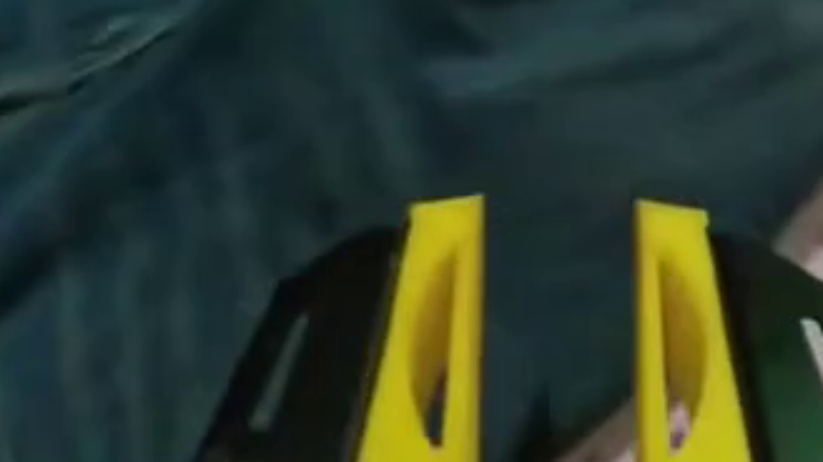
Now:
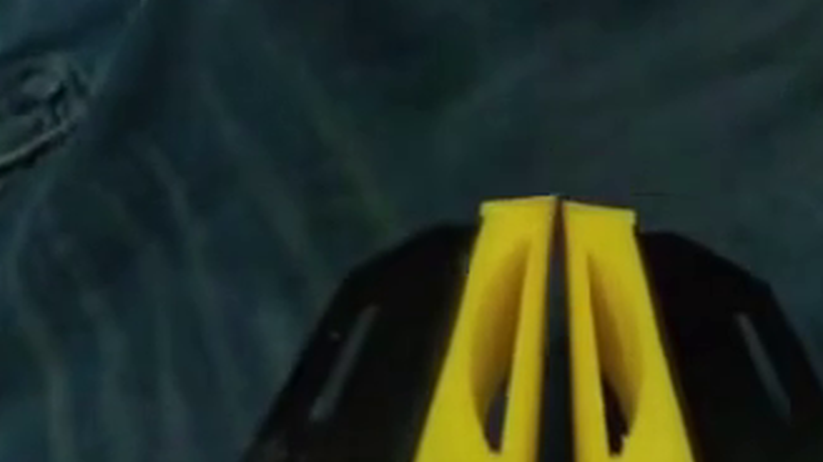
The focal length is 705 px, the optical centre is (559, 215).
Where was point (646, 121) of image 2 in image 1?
[611, 104]
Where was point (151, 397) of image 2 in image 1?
[177, 292]
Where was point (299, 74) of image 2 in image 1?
[352, 40]
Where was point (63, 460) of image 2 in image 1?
[73, 351]
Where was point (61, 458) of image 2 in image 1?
[70, 348]
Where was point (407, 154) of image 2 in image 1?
[431, 110]
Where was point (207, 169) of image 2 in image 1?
[261, 105]
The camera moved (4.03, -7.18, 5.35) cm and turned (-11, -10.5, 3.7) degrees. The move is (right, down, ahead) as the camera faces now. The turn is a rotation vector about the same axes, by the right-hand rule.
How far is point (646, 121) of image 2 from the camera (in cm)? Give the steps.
Match in image 1: (611, 104)
Lens distortion: small
With the camera's turn undone = (611, 104) rotated by (11, 10.5, -3.7) degrees = (738, -55)
Shift in y = -55 - 121 = -176 px
Pixels from centre = -55 - 215 = -270 px
Depth = (focal length * move down - pixels from centre * move ahead) / shift = (705 * (-7.18) - (-270) * 5.35) / (-176) = (-5061.9 - (-1444.5)) / (-176) = -3617.4 / (-176) = 20.6 cm
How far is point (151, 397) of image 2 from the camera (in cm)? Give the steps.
Match in image 1: (177, 292)
Lens distortion: too large to triangulate
Estimated depth ~ 20.4 cm
